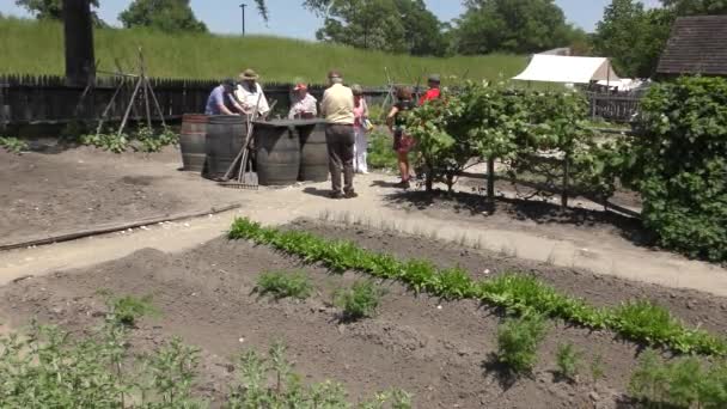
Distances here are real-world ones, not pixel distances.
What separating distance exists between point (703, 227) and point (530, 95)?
8.73ft

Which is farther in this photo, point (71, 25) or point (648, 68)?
point (648, 68)

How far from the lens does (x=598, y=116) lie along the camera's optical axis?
31859 millimetres

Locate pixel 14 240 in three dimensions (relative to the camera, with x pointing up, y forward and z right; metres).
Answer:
(-0.37, 8.35, -3.54)

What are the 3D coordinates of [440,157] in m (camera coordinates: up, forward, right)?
(0.59, 10.34, 0.97)

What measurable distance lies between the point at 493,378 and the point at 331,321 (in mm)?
1421

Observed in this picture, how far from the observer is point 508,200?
33.2ft

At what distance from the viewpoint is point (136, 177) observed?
1315 cm

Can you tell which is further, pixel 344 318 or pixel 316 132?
pixel 316 132

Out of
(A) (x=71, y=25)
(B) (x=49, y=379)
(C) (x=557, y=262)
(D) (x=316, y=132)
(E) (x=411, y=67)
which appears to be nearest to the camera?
(B) (x=49, y=379)

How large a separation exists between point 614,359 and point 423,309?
1.47 metres

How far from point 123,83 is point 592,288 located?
45.8ft

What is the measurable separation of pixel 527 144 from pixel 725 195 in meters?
2.42

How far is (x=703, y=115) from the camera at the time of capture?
8258mm

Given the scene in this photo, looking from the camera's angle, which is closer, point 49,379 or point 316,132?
point 49,379

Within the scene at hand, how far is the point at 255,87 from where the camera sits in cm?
1360

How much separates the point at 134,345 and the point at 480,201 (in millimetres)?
5523

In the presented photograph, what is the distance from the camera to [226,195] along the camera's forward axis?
1143 centimetres

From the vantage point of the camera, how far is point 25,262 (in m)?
7.85

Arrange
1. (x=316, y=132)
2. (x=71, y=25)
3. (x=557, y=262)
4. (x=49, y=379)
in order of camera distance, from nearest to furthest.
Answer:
(x=49, y=379)
(x=557, y=262)
(x=316, y=132)
(x=71, y=25)

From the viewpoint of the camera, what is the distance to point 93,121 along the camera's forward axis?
17.8 metres

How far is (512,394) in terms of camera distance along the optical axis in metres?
5.01

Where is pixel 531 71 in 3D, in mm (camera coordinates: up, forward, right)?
(6095, 37562, 7680)
